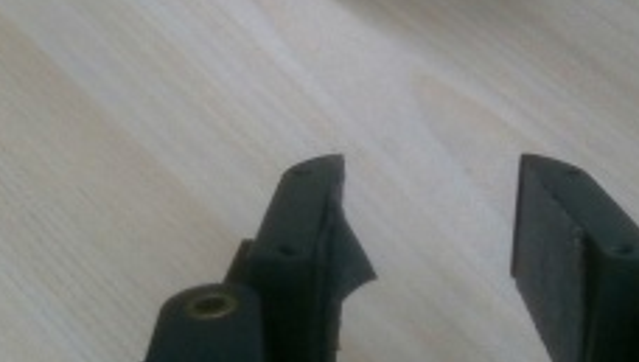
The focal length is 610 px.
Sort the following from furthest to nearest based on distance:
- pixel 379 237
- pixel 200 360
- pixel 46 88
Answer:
pixel 46 88 > pixel 379 237 > pixel 200 360

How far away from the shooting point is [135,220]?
166mm

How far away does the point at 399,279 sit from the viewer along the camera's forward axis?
0.154 m

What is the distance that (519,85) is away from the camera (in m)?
0.164

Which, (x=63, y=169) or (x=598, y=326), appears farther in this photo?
(x=63, y=169)

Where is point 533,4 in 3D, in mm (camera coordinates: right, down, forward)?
(62, -51, 169)

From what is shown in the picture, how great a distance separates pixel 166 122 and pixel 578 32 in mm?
119

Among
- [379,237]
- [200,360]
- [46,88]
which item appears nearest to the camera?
[200,360]

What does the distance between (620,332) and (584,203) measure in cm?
1.9

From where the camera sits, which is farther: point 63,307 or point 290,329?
point 63,307

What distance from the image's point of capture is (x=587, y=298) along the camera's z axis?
74mm

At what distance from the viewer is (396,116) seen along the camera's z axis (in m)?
0.166

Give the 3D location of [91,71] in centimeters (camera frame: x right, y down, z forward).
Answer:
(-6.5, -3.2, 18.0)

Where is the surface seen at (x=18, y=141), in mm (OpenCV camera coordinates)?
(-83, -11, 177)

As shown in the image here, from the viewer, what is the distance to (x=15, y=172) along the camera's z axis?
17.5 cm

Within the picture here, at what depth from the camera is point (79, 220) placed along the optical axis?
0.168 metres

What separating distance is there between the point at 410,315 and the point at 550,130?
0.062 metres

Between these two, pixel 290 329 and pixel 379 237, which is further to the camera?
pixel 379 237

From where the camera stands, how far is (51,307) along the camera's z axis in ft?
0.534

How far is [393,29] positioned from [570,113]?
0.055m

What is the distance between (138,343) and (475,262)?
0.284ft

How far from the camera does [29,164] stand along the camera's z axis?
17.5 centimetres
